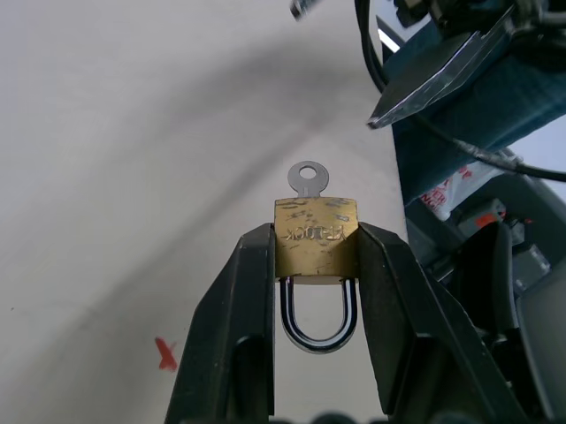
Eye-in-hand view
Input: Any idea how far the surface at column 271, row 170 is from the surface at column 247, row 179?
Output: 23 millimeters
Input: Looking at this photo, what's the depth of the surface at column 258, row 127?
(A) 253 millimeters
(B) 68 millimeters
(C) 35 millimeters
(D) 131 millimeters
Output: A
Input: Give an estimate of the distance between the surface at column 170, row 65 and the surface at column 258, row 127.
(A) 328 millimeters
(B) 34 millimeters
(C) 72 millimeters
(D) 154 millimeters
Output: C
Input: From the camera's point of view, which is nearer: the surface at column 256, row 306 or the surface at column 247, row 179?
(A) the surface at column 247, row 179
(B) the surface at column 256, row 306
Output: B
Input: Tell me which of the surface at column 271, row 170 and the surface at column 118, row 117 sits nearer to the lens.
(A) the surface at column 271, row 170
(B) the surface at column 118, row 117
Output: B
